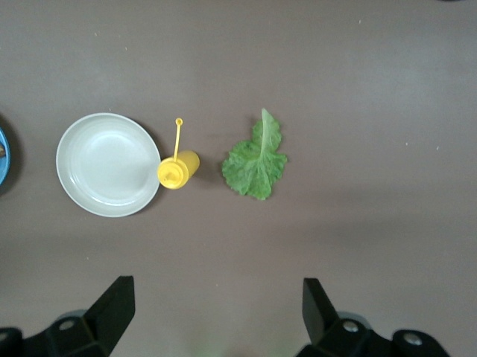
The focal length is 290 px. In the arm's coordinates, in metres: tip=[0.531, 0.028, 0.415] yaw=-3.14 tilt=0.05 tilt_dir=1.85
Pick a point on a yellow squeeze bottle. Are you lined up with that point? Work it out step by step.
Yellow squeeze bottle: at (177, 169)
Spot straight below the gripper: (230, 177)
Error right in the image ≈ -0.074 m
Error up in the image ≈ 0.034 m
Image right, in the arm's axes = (cos(yaw), sin(yaw)) = (cos(-3.14), sin(-3.14)) = (-1.000, -0.002)
Image up, in the arm's axes = (-sin(yaw), cos(yaw)) = (0.002, -1.000)
Move = error right · image right + error up · image up = -0.074 · (-1.000, -0.002) + 0.034 · (0.002, -1.000) = (0.074, -0.034) m
Target = tip + move = (0.531, 0.028) + (0.074, -0.034) = (0.605, -0.006) m
Length of the move = √(0.074² + (-0.034)²) = 0.081 m
Lined up (within 0.02 m)? 0.081 ≥ 0.02, so no
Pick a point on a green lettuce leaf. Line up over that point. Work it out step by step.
Green lettuce leaf: at (256, 160)
Spot straight below the gripper: (230, 177)
Error right in the image ≈ 0.049 m
Error up in the image ≈ 0.035 m
Image right, in the arm's axes = (cos(yaw), sin(yaw)) = (cos(-3.14), sin(-3.14)) = (-1.000, -0.002)
Image up, in the arm's axes = (-sin(yaw), cos(yaw)) = (0.002, -1.000)
Move = error right · image right + error up · image up = 0.049 · (-1.000, -0.002) + 0.035 · (0.002, -1.000) = (-0.049, -0.035) m
Target = tip + move = (0.531, 0.028) + (-0.049, -0.035) = (0.482, -0.007) m
Length of the move = √((-0.049)² + (-0.035)²) = 0.060 m
Lined up already (within 0.02 m)? 0.060 ≥ 0.02, so no
